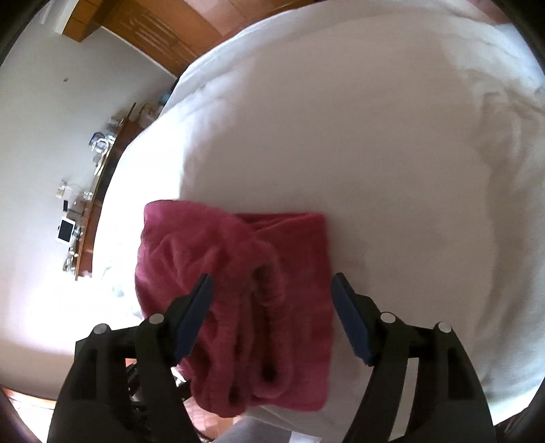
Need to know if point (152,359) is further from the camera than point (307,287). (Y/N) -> N
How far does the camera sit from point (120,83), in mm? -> 2062 mm
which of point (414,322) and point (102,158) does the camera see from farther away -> point (102,158)
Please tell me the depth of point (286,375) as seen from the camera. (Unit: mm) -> 154 mm
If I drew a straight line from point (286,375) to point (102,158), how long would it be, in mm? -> 2761 mm
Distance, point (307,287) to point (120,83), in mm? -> 3694 mm
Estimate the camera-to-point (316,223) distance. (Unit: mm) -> 207 mm
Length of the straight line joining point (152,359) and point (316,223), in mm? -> 182 mm
